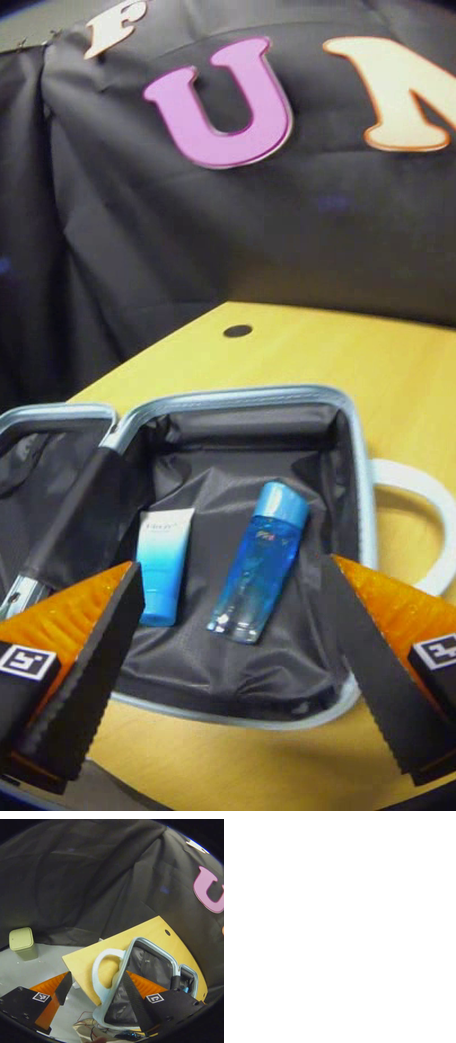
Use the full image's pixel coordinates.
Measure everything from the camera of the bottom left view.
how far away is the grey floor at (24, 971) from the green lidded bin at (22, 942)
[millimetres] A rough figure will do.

372

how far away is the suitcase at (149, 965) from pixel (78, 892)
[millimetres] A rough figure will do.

565

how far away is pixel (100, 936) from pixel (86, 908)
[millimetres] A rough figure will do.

417

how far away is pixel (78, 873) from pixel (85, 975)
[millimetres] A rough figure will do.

516

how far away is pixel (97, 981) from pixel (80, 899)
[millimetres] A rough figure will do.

588

